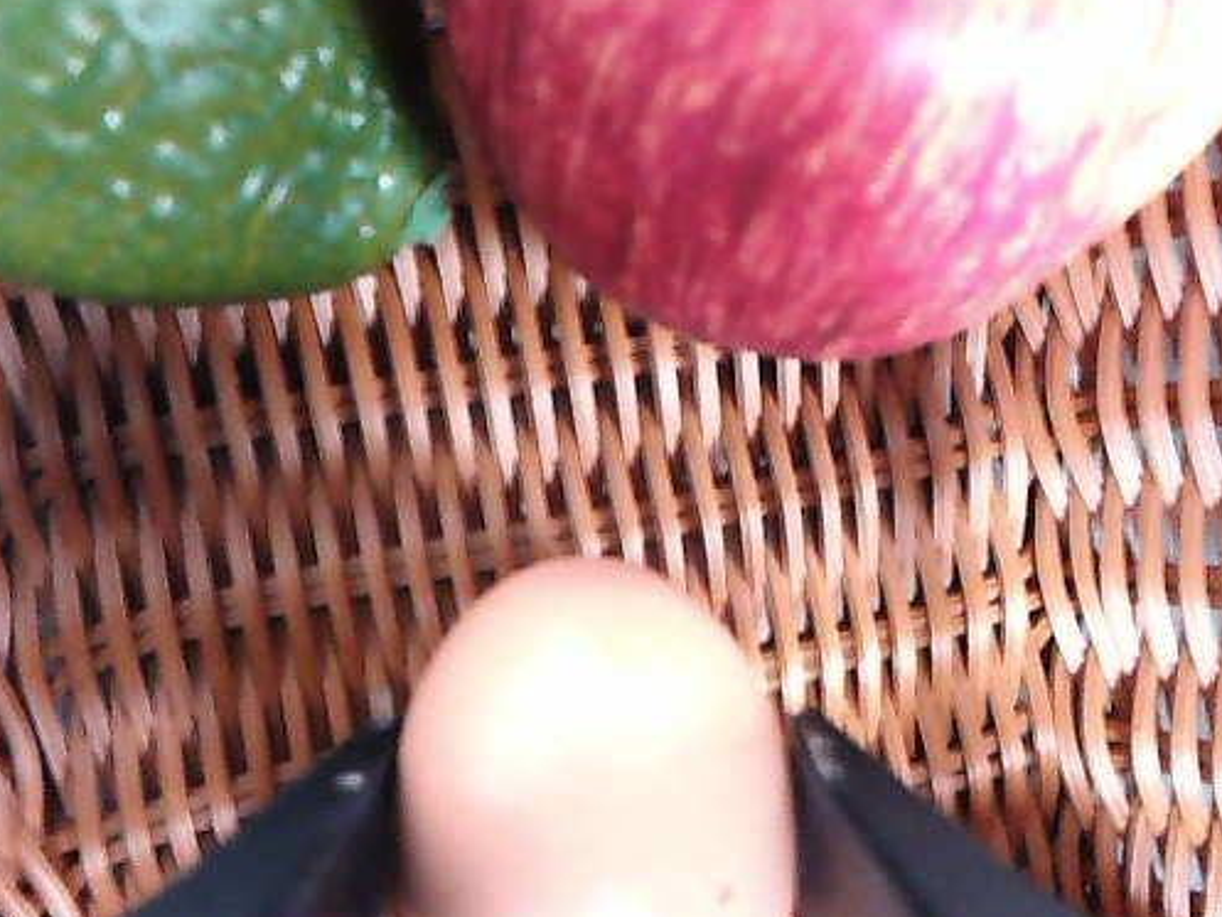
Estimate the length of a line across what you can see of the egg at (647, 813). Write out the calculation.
Physical size ≈ 3.8 cm
Edge pixels: (399, 813), (790, 813)
Size in pixels = 790 - 399 = 391 px
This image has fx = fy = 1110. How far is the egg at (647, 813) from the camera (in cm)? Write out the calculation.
Distance from the camera = focal length * physical size / size in pixels = 1110 * 3.8 / 391 = 10.8 cm
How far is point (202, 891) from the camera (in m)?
0.087
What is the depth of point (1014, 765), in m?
0.151
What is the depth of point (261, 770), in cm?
14.0
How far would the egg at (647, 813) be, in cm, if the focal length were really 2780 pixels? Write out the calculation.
Distance from the camera = focal length * physical size / size in pixels = 2780 * 3.8 / 391 = 27.0 cm
